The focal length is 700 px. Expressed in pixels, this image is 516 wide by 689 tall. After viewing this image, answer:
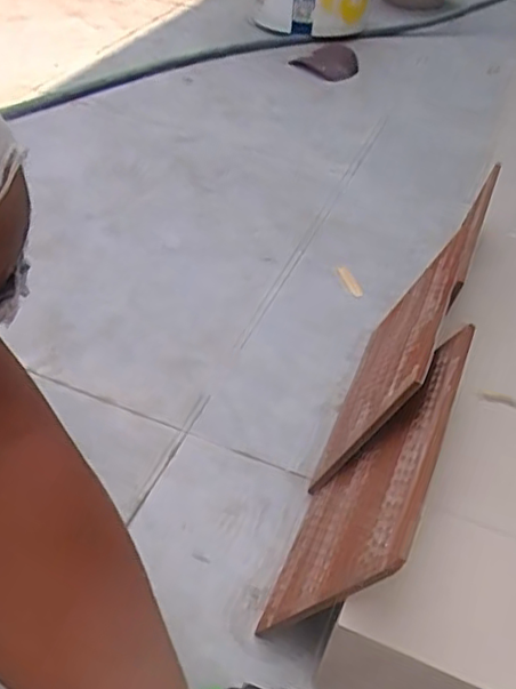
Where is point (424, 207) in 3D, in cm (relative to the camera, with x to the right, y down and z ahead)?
(25.2, -20.8, 107.6)

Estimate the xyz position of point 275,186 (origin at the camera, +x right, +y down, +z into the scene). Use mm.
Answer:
(26, -235, 1044)

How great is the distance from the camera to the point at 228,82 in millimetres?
1299

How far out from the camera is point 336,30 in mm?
1506

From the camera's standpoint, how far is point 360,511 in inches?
20.65

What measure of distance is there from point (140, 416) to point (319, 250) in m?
0.379

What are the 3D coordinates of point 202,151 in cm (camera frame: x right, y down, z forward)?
(-8.9, -30.8, 111.4)

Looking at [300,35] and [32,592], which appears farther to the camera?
[300,35]

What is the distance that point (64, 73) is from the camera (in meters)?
1.290

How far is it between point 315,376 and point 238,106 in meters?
0.677

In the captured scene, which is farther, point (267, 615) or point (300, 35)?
point (300, 35)

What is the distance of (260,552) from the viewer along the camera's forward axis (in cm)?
59.3

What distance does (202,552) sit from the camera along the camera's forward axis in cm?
59.1

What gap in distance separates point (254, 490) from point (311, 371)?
0.176 m

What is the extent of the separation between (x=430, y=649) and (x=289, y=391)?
34.2cm

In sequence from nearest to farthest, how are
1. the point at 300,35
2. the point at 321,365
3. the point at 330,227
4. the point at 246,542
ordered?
the point at 246,542 → the point at 321,365 → the point at 330,227 → the point at 300,35

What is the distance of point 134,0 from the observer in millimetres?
1541

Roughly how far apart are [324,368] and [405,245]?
312 mm

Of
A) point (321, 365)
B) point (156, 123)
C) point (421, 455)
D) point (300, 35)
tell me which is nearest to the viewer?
point (421, 455)

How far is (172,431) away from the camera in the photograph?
68.6cm

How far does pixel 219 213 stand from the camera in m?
0.982

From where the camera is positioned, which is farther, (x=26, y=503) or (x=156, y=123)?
(x=156, y=123)

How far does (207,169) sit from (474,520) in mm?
709
